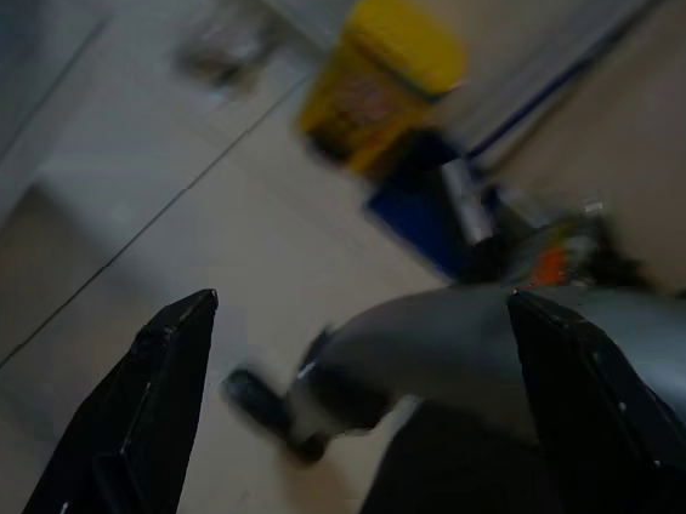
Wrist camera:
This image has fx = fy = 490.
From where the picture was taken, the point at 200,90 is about 37.2 in away.
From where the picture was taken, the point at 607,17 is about 33.6 in away.
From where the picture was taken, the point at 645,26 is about 33.3 in away.
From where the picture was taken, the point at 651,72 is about 34.8 in away.
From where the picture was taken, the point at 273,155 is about 38.4 in away.
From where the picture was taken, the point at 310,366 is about 18.6 in away.
